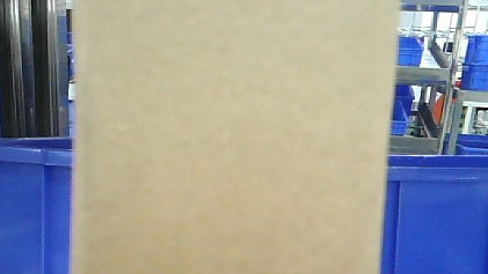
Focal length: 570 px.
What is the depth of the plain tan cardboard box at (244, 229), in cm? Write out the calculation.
True size ≈ 4.6 cm
Edges: (73, 227), (381, 232)
Size in the image = √((381 − 73)² + (232 − 227)²) = 308 px
Distance from the camera = focal length × true size ÷ size in the image = 570 × 4.6 ÷ 308 = 8.5 cm
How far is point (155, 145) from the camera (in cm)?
8.3
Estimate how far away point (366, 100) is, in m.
0.081
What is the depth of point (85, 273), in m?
0.085
